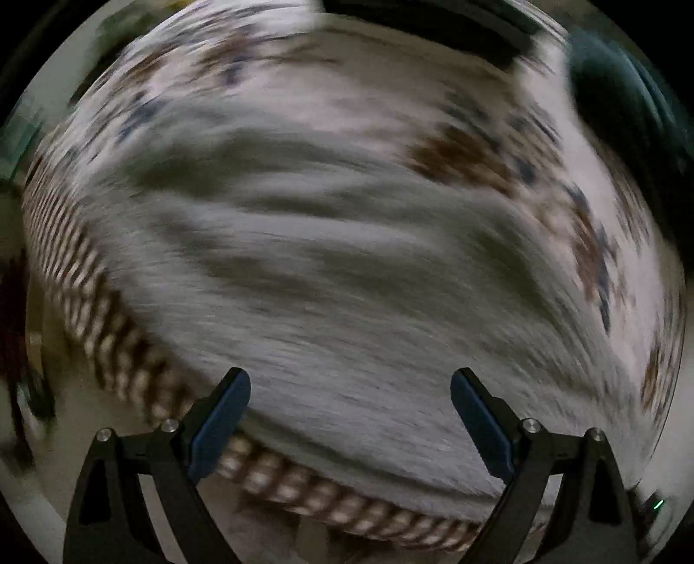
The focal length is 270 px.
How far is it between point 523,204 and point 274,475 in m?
0.392

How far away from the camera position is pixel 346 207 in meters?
0.209

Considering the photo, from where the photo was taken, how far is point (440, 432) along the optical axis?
7.76 inches

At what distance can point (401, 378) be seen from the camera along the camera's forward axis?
0.202 metres

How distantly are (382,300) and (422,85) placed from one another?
10.85 inches

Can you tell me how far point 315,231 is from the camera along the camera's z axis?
202mm

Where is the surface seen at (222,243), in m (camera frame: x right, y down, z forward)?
(-0.105, -0.041, 0.191)

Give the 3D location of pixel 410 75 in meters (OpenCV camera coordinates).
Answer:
(0.074, -0.280, 0.242)

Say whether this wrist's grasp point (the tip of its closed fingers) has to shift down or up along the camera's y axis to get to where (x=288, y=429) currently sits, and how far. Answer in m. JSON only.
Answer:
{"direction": "down", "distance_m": 0.073}

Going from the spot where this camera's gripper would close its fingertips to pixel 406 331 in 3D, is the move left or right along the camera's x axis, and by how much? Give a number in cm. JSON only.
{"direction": "right", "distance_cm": 4.4}

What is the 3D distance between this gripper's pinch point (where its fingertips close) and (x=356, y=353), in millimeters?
70

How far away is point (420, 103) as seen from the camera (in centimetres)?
23.7

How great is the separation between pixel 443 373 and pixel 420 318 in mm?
52

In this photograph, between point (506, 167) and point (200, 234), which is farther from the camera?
point (506, 167)

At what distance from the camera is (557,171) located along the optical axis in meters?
0.252

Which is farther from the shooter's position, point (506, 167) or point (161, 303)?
point (506, 167)

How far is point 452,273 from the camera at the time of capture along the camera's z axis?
21.1 centimetres

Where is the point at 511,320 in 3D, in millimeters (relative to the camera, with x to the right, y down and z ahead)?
(150, 25, 213)

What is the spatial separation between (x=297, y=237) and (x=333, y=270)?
38mm

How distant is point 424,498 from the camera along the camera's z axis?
19.2 cm

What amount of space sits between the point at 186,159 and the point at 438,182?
0.821 feet

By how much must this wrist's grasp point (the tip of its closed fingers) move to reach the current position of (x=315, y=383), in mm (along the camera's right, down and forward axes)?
(-28, 34, 60)

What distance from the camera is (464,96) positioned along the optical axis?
0.809 ft

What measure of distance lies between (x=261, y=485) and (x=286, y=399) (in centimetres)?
10.8
